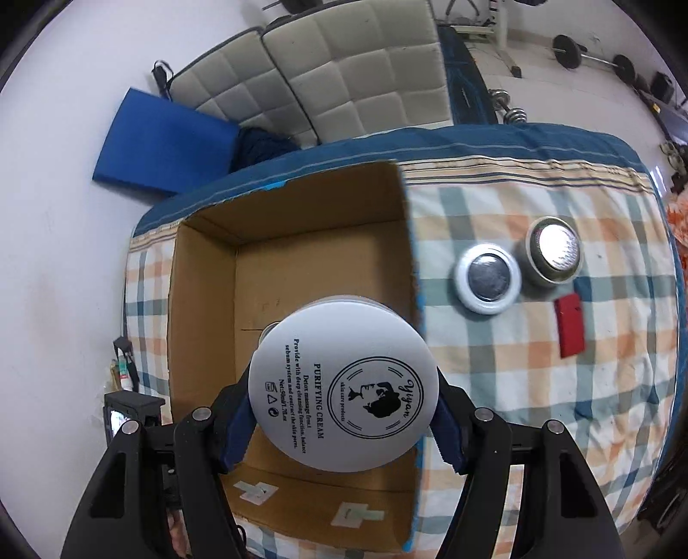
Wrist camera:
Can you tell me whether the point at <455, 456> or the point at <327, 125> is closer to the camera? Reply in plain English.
Of the point at <327, 125> and the point at <455, 456>, the one nearer the lens is the point at <455, 456>.
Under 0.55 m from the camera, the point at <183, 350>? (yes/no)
yes
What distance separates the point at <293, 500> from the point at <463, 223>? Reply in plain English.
The distance separating the point at <293, 500> and the point at <463, 223> is roughly 0.374 m.
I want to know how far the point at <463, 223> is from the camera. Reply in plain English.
By my estimate, the point at <463, 223> is 0.271 m from the camera.
